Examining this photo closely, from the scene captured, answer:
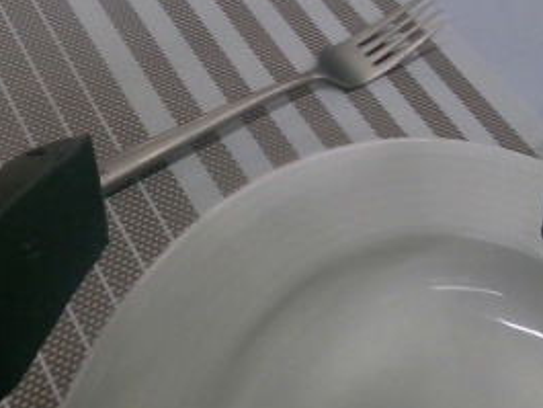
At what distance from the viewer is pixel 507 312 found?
14.4 centimetres

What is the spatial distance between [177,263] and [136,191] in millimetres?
52

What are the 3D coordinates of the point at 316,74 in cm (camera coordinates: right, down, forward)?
(1.9, -5.4, 18.4)

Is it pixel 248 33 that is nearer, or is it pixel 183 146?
pixel 183 146

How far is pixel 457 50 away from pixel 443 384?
148 mm

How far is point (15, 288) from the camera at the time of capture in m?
0.07

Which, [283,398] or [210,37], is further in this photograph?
[210,37]

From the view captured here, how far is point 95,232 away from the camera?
0.284ft

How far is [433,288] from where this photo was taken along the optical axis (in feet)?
0.47

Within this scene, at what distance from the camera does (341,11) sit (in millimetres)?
203

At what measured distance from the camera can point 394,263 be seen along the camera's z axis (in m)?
0.14

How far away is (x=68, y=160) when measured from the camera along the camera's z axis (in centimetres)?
7.7

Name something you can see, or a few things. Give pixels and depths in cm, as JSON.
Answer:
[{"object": "plate", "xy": [396, 306], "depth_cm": 14.2}, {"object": "striped brown-and-white placemat", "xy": [17, 52], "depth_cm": 17.4}, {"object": "silver fork", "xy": [273, 91], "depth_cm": 17.9}]

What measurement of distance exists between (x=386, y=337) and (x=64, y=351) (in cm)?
9.8

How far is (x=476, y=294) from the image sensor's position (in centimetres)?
14.4

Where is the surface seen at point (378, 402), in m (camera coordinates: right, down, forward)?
(0.033, 0.061, 0.135)

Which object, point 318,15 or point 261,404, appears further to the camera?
point 318,15

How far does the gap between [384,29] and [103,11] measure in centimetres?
12.3
